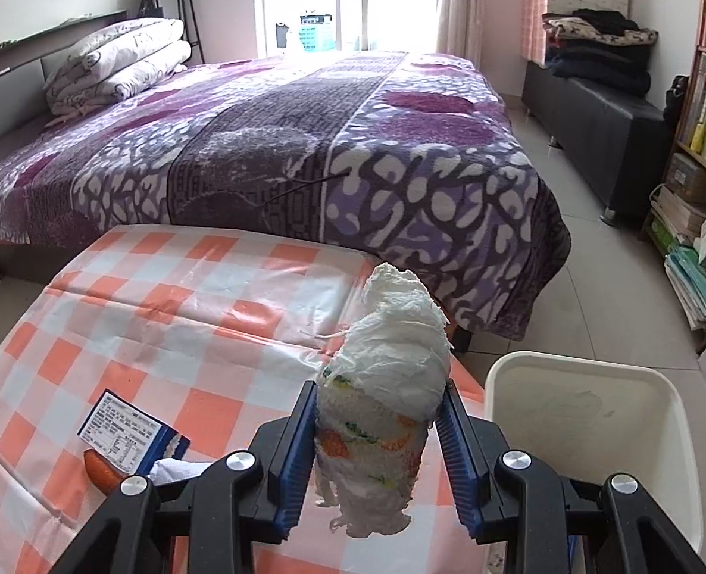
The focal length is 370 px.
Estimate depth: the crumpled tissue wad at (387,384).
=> about 3.7 inches
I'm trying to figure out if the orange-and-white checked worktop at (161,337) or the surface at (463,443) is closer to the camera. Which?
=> the surface at (463,443)
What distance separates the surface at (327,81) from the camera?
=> about 32.4 inches
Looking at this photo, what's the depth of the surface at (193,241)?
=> about 18.4 inches
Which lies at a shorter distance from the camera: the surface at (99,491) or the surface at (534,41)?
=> the surface at (99,491)
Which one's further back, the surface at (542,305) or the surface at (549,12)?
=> the surface at (549,12)
